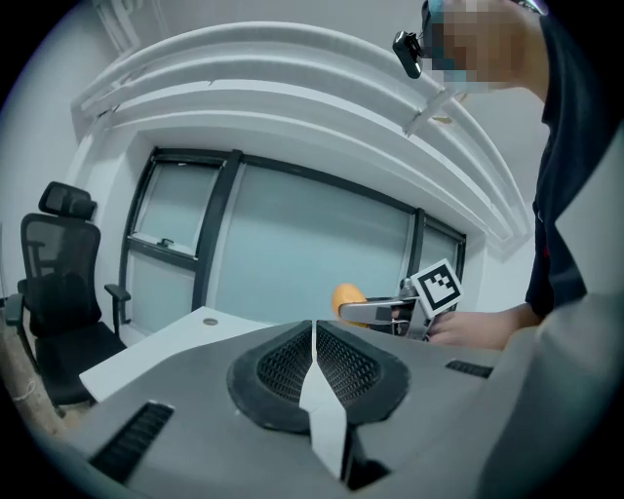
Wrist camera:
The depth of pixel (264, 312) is 106.4 centimeters.
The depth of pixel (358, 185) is 115.2 centimeters.
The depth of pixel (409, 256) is 124.3 centimeters.
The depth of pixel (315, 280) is 113.3 centimeters.
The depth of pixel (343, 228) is 118.0 centimeters.
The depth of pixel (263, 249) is 107.7 centimeters.
